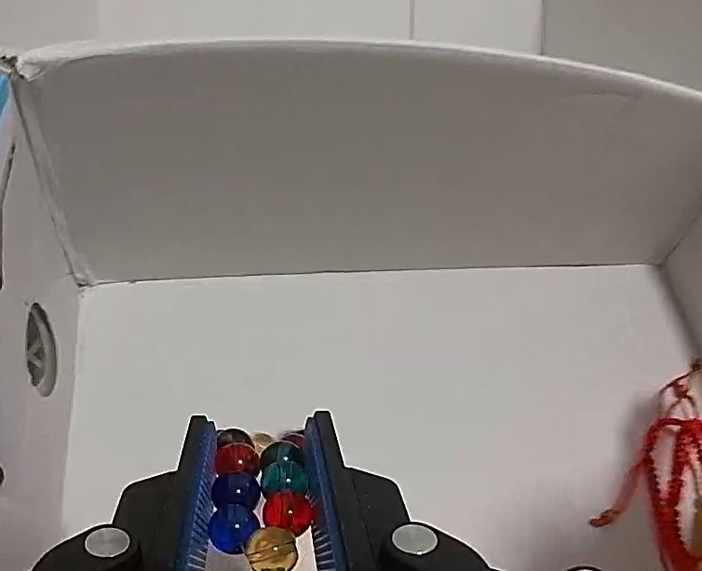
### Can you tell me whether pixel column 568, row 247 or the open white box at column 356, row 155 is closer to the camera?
open white box at column 356, row 155

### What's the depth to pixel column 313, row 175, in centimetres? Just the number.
21.9

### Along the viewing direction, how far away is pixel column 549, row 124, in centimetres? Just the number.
21.8

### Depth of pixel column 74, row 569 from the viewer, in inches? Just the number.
2.4

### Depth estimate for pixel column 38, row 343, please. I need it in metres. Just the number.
0.180

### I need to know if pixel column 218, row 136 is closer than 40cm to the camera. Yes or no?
yes

